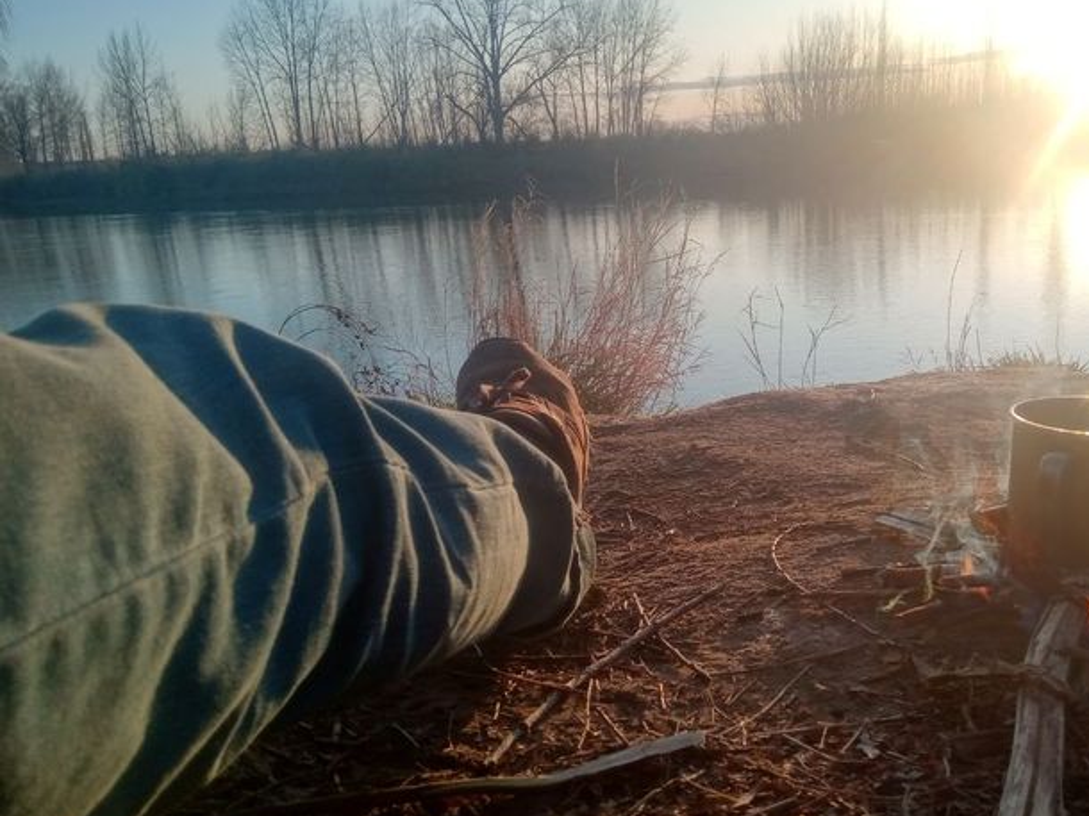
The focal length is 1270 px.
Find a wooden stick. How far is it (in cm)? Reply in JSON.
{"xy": [429, 791], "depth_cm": 67.4}
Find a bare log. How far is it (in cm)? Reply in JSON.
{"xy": [1034, 761], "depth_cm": 66.9}
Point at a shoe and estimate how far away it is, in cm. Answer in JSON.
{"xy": [529, 402], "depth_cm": 89.8}
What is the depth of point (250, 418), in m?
0.608
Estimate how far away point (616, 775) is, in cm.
69.6
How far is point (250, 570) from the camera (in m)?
0.577
